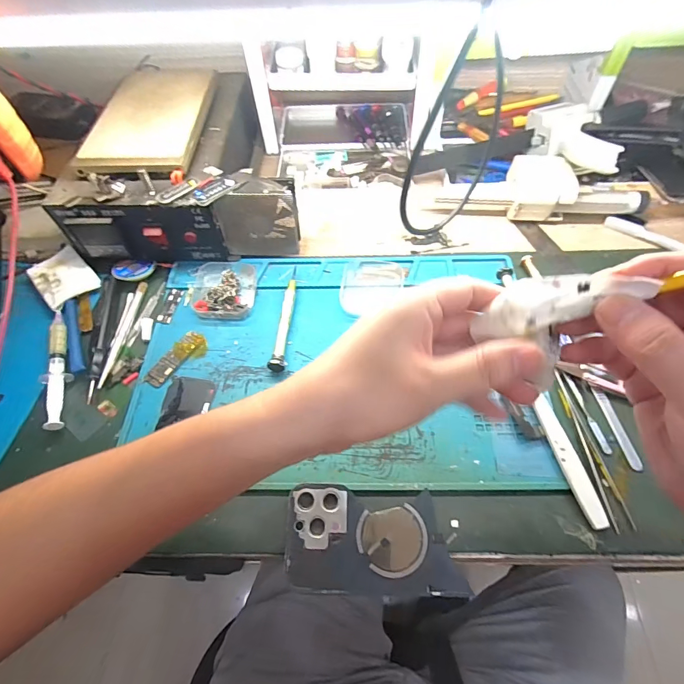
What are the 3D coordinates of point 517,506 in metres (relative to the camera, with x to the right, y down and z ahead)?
(0.137, 0.128, 0.304)

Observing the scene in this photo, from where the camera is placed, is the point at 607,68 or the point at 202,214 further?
the point at 607,68

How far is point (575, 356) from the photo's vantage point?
0.693ft

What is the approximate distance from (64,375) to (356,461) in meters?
0.29

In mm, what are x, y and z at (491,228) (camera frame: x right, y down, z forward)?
(178, -135, 466)

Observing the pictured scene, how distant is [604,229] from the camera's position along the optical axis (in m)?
0.46

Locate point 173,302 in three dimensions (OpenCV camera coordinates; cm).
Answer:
(-17.9, -4.3, 41.6)

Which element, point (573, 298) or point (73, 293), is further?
point (73, 293)

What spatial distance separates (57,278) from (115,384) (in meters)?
0.15

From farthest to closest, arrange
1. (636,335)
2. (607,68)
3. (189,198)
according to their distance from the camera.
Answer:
1. (607,68)
2. (189,198)
3. (636,335)

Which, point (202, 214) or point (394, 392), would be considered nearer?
point (394, 392)

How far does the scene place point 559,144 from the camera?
447 mm

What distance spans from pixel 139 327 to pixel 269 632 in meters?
0.36

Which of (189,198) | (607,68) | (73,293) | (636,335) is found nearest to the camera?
(636,335)

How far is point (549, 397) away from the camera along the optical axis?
1.126 feet

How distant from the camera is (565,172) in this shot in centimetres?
43.7

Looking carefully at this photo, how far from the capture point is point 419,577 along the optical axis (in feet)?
0.93

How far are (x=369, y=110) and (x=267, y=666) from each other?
2.349 ft

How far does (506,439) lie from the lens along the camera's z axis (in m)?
0.33

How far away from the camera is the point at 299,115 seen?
1.939 ft

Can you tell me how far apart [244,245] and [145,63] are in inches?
12.85

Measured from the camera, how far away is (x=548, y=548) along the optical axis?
289 mm

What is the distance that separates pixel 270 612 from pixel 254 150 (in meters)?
0.58
